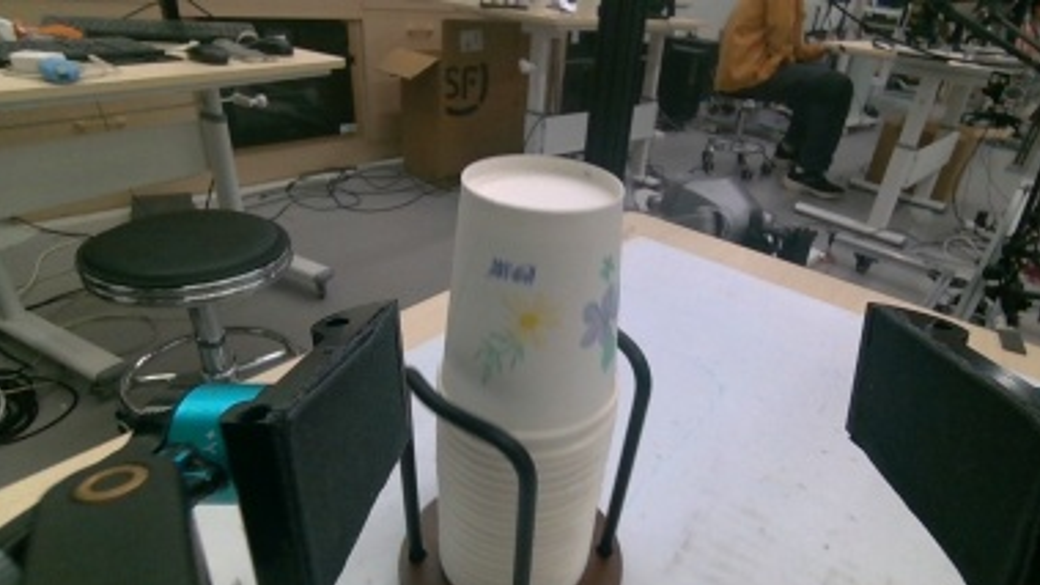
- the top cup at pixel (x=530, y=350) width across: 56mm
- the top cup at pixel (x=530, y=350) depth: 192mm
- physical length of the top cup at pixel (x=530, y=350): 92mm
